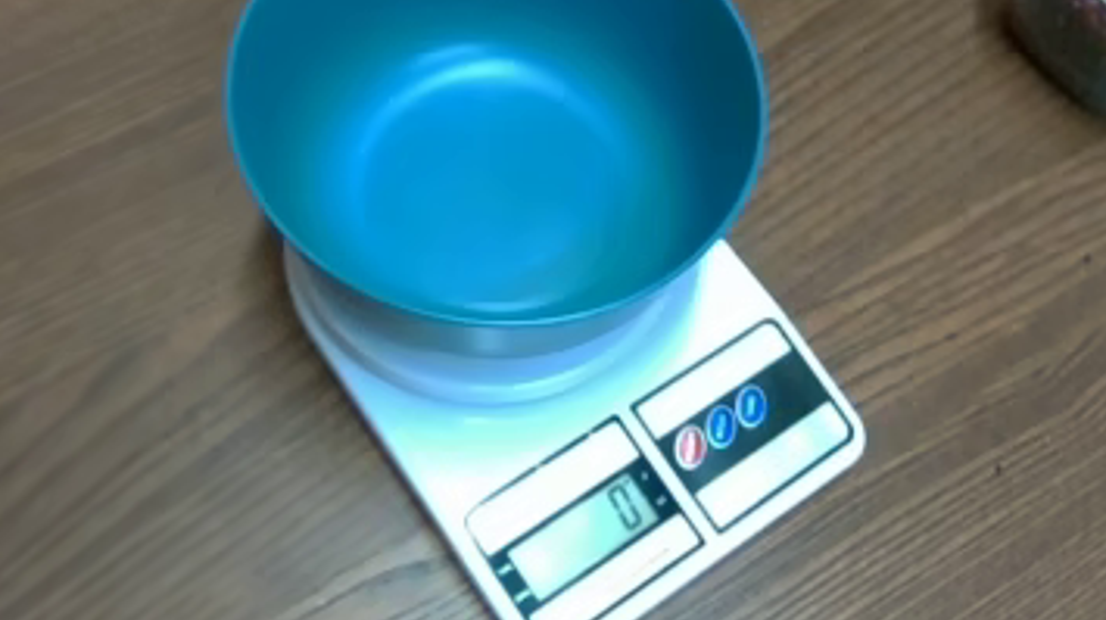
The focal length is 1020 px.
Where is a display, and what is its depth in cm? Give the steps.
Position in the image: (609, 518)
Opposite edges: (524, 576), (642, 495)
Apparent size = √((642 - 524)² + (576 - 495)²) = 143 px
Real size ≈ 5.0 cm
Depth = focal length × real size / apparent size = 1020 × 5.0 / 143 = 35.7 cm
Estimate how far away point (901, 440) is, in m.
0.39
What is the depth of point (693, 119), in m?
0.35
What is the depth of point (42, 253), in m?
0.39
